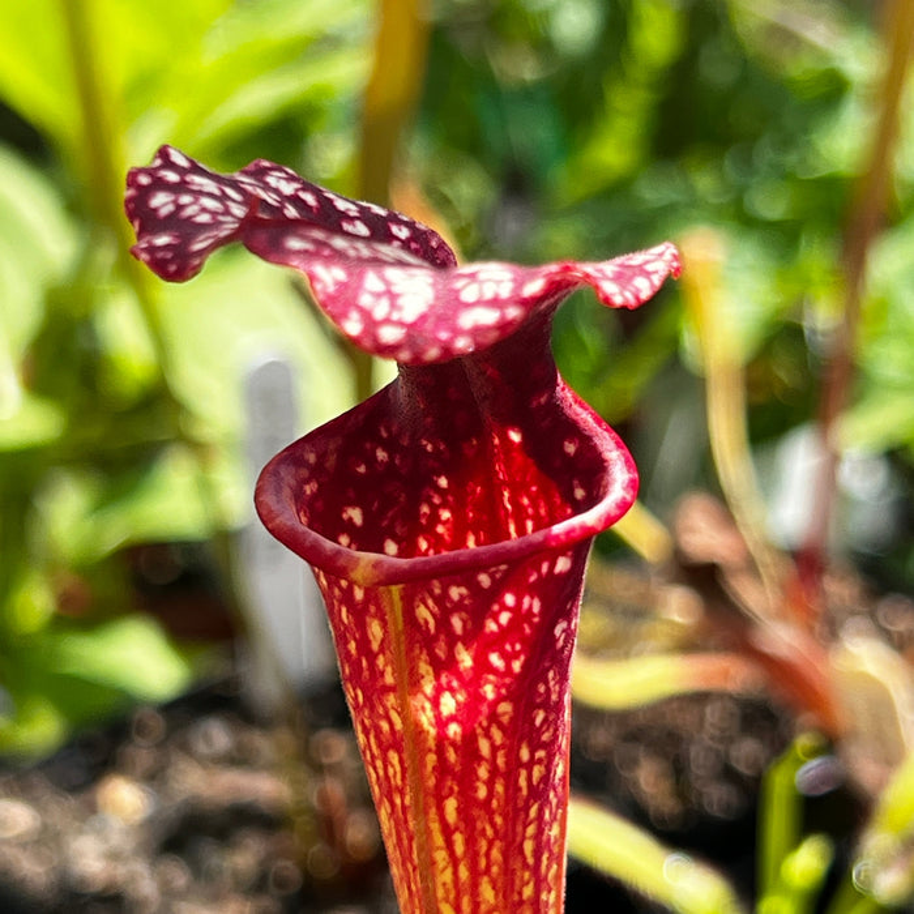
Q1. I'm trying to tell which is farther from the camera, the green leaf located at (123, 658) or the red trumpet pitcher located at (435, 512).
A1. The green leaf.

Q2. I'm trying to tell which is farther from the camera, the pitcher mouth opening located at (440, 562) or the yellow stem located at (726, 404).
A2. The yellow stem.

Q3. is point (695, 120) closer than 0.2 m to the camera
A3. No.

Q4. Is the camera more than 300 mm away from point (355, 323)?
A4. No.

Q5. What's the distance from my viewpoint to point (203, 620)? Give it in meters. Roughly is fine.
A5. Around 0.32 m.

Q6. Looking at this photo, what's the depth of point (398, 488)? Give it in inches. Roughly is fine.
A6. Around 6 in.

